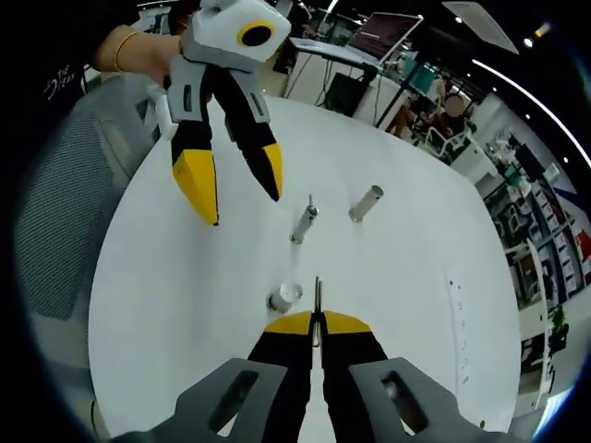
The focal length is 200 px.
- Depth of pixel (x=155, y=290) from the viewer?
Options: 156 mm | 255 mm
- 156 mm
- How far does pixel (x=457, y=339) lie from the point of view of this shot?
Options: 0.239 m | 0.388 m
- 0.239 m
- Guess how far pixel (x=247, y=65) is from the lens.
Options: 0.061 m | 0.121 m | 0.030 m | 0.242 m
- 0.121 m
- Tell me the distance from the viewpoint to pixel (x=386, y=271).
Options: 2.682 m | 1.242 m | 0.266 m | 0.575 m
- 0.266 m
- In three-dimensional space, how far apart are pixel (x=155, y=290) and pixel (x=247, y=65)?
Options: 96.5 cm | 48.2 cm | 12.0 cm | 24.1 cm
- 24.1 cm
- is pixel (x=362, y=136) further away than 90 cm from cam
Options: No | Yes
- No
